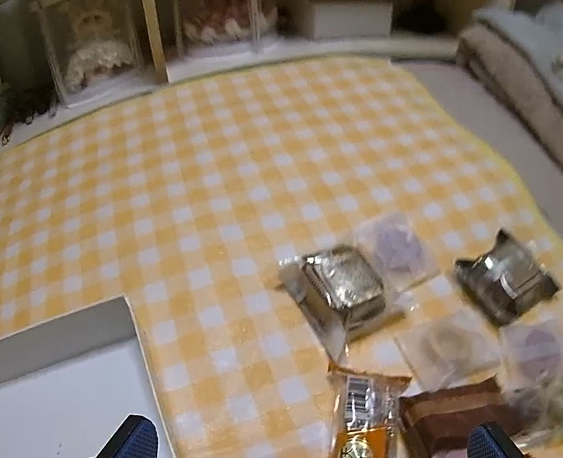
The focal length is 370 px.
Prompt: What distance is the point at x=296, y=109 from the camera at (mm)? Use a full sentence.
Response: Relative to the camera, the point at x=296, y=109 sits at a depth of 422 mm.

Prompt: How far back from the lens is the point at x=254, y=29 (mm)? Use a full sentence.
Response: The distance between the lens and the point at x=254, y=29 is 535 mm.

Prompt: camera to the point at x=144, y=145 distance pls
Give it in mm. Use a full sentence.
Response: In camera coordinates, the point at x=144, y=145 has a depth of 385 mm.

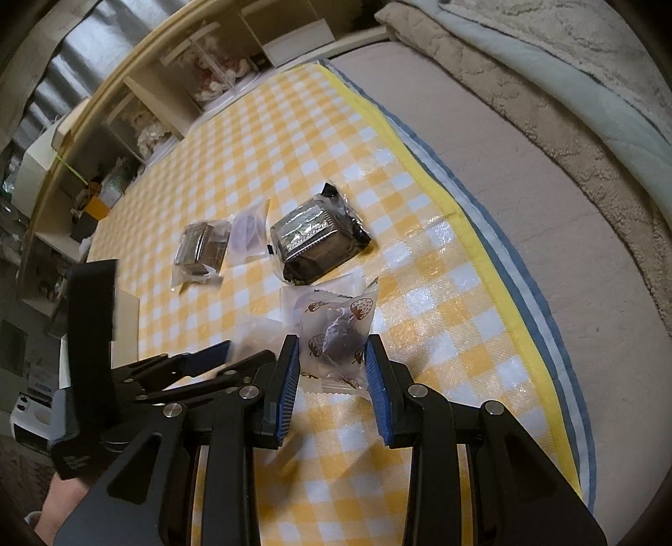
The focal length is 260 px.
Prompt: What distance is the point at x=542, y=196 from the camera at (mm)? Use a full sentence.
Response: Relative to the camera, the point at x=542, y=196 sits at a depth of 187 mm.

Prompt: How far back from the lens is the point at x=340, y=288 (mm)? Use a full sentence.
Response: The distance between the lens and the point at x=340, y=288 is 207 mm.

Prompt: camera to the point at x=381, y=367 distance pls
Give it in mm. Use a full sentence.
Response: In camera coordinates, the point at x=381, y=367 has a depth of 91 mm.

